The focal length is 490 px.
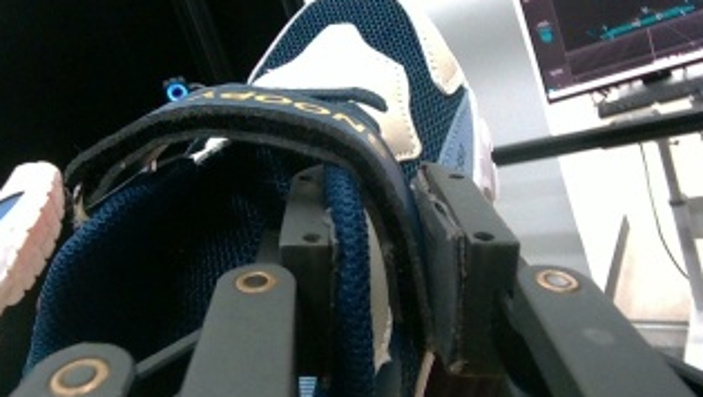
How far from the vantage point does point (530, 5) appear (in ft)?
4.81

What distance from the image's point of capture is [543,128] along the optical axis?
5.193 feet

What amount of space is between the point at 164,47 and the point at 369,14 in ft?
4.79

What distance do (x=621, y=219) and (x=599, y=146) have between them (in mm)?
1067

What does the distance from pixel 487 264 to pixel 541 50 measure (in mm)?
1605

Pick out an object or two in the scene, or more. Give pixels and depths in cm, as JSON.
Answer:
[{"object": "strap", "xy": [400, 221], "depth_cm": 8.8}]

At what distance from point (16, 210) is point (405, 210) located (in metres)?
0.41

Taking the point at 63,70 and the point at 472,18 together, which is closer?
the point at 63,70

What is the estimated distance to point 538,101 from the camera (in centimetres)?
155.9

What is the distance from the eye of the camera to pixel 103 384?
0.179 feet

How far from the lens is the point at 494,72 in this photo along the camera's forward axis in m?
1.59

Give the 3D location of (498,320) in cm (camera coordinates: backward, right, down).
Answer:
(-7.5, 2.2, 1.8)

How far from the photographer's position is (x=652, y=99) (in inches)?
52.41

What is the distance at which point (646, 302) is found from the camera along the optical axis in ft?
5.63

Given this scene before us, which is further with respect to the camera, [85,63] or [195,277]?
[85,63]

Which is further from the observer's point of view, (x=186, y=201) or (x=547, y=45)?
(x=547, y=45)

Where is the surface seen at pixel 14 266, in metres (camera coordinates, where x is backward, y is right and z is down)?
(-0.385, -0.274, 0.055)

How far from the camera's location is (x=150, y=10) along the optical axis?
141.3 centimetres
